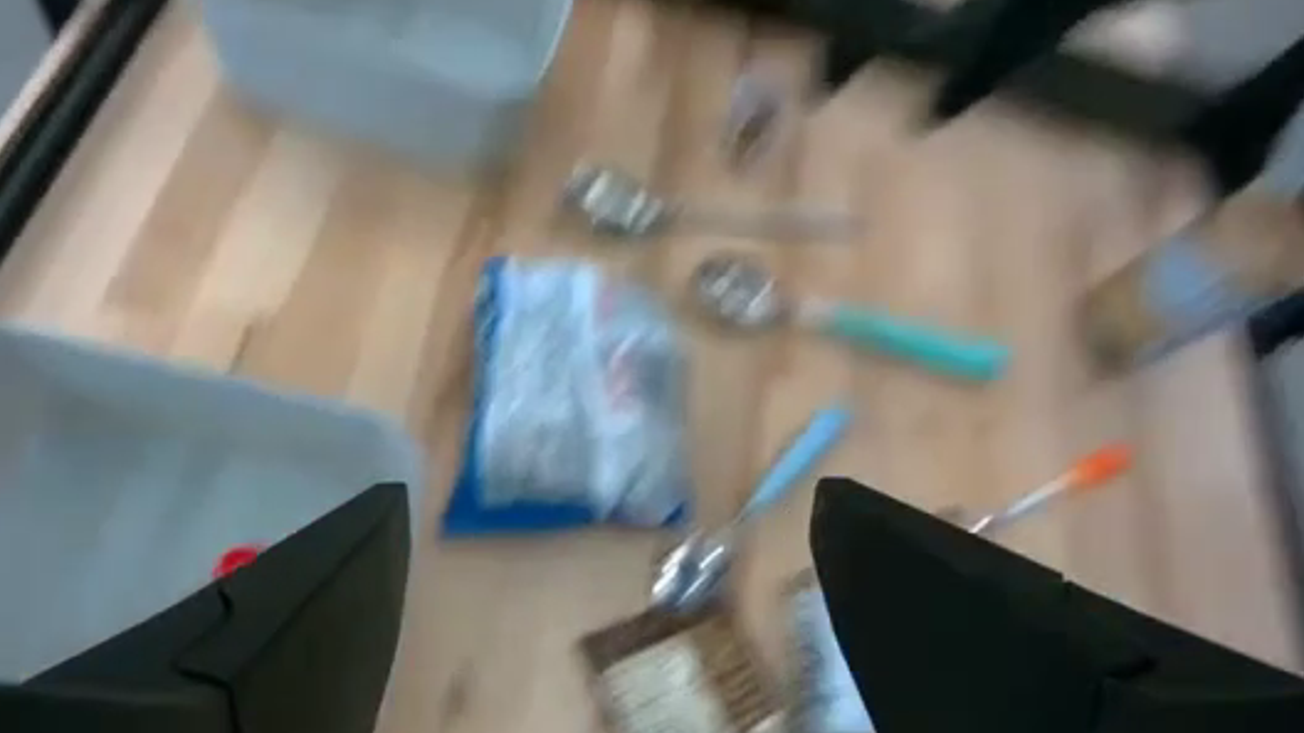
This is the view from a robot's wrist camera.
How wide must the gripper open to fit around the food packet @ (574, 455) (cm)? -> 9.8
Tell me: the white bin @ (381, 20) or the food packet @ (574, 455), which is nearer the camera? -> food packet
